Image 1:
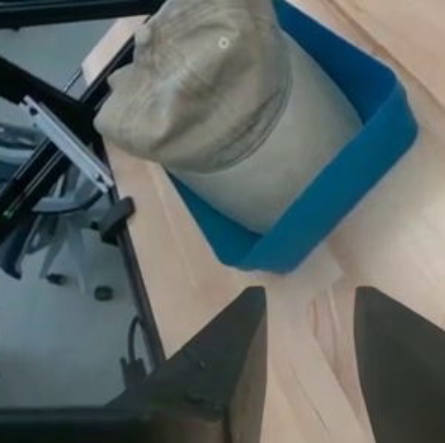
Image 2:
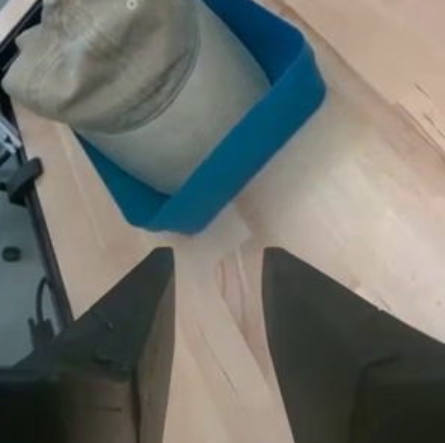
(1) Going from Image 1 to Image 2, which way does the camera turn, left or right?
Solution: right
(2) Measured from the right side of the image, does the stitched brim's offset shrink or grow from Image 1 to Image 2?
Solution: grow
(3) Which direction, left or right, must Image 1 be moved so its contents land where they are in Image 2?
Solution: left
